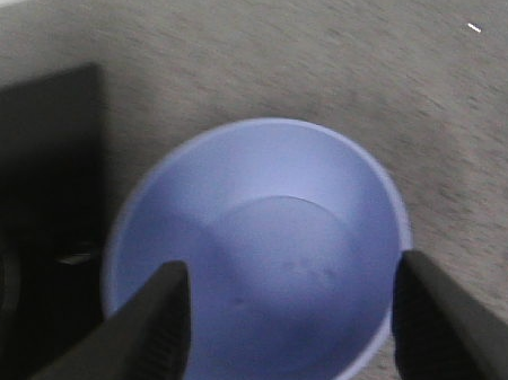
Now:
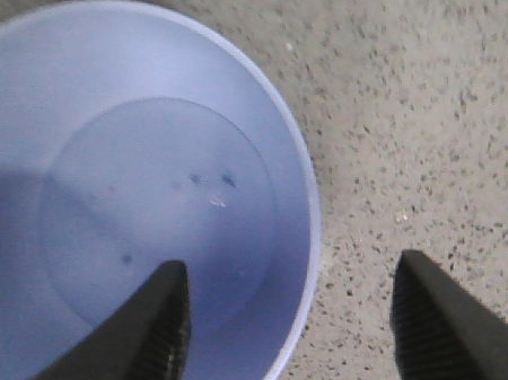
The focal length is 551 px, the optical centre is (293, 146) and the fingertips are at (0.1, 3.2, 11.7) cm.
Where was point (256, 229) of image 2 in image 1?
[339, 309]
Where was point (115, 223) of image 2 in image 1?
[239, 275]
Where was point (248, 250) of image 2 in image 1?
[330, 320]
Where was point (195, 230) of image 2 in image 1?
[294, 298]
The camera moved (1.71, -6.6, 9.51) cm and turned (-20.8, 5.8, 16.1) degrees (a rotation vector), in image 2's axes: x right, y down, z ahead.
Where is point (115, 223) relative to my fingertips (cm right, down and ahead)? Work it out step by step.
Same point in image 1: (239, 275)
Lens distortion: small
With the camera's turn undone = (239, 275) rotated by (20.8, -5.8, -16.1) degrees = (194, 93)
Parallax in y = 93 − 223 = -130 px
Pixels from centre = 93 − 146 = -53 px
Depth = (focal length × move down − pixels from centre × move ahead) / parallax = (551 × (-6.6) − (-53) × 9.51) / (-130) = (-3636.6 − (-504.03)) / (-130) = -3132.57 / (-130) = 24.1 cm
Right of the camera = (x − centre x) × depth / focal length = (115 − 293) × 24.1 / 551 = -7.8 cm
Down from the camera = (y − centre y) × depth / focal length = (223 − 146) × 24.1 / 551 = 3.4 cm
From the fingertips = (right, down, depth) − fingertips = (-7.8, 3.4, 24.1) − (0.1, 3.2, 11.7) = (-7.9, 0.2, 12.4) cm
Would closing now pinch that exact spot? no
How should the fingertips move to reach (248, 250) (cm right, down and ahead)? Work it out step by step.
Same point in image 1: (330, 320)
Lens distortion: small
With the camera's turn undone = (330, 320) rotated by (20.8, -5.8, -16.1) degrees = (291, 108)
Parallax in y = 108 − 250 = -142 px
Pixels from centre = 108 − 146 = -38 px
Depth = (focal length × move down − pixels from centre × move ahead) / parallax = (551 × (-6.6) − (-38) × 9.51) / (-142) = (-3636.6 − (-361.38)) / (-142) = -3275.22 / (-142) = 23.1 cm
Right of the camera = (x − centre x) × depth / focal length = (248 − 293) × 23.1 / 551 = -1.9 cm
Down from the camera = (y − centre y) × depth / focal length = (250 − 146) × 23.1 / 551 = 4.4 cm
From the fingertips = (right, down, depth) − fingertips = (-1.9, 4.4, 23.1) − (0.1, 3.2, 11.7) = (-2.0, 1.2, 11.4) cm
Would closing now pinch that exact spot? no
